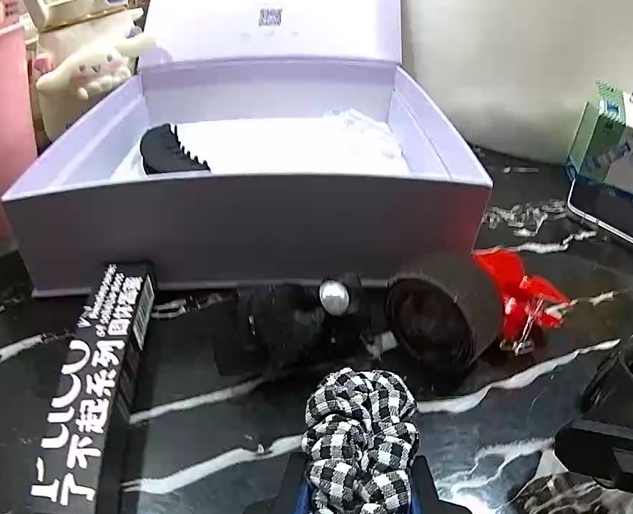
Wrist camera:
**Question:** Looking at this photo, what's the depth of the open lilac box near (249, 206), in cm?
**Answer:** Somewhere near 18.0 centimetres.

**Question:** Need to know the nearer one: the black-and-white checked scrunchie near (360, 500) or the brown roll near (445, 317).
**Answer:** The black-and-white checked scrunchie is closer.

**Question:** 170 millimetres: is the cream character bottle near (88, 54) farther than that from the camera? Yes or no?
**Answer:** Yes

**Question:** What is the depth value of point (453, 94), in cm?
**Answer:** Approximately 35.7 centimetres.

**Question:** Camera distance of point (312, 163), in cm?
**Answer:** I'd say 30.4 centimetres.

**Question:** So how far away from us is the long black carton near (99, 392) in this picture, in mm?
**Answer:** Looks like 132 millimetres.

